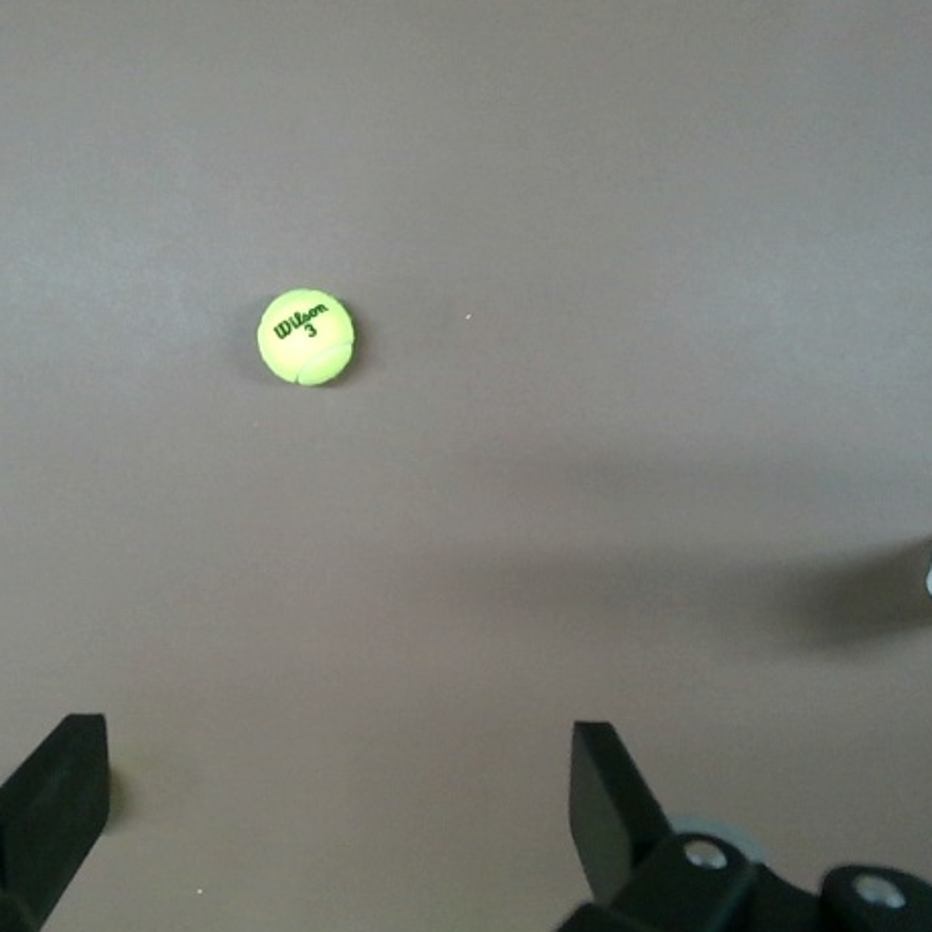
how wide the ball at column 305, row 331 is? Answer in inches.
approximately 2.7 inches
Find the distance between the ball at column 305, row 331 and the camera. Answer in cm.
approximately 54.6 centimetres
